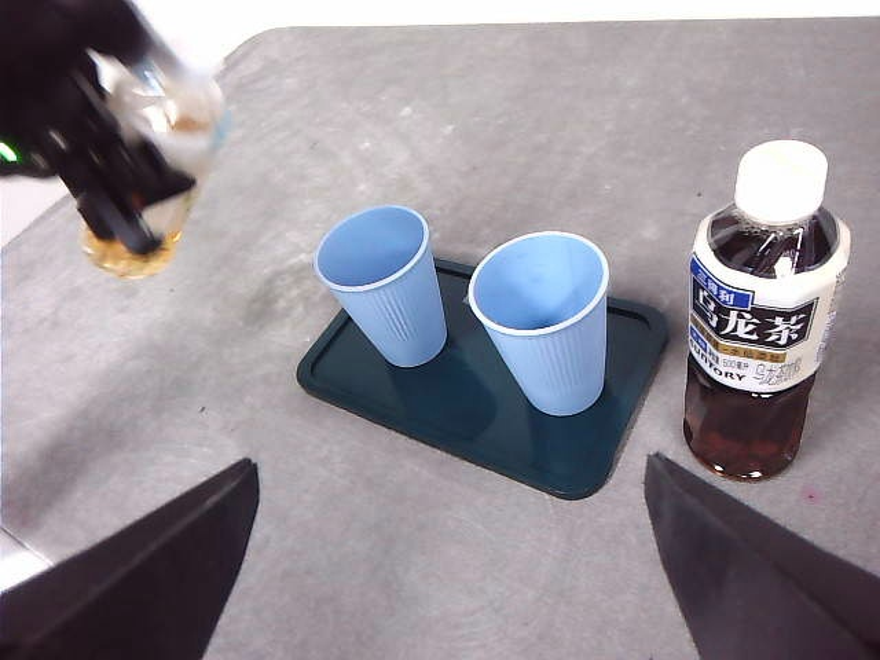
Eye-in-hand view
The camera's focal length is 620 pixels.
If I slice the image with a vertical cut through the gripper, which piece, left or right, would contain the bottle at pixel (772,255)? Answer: Right
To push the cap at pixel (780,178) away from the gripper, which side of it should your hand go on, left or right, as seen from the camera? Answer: Left
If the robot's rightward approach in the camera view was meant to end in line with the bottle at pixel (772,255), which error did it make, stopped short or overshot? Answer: Stopped short
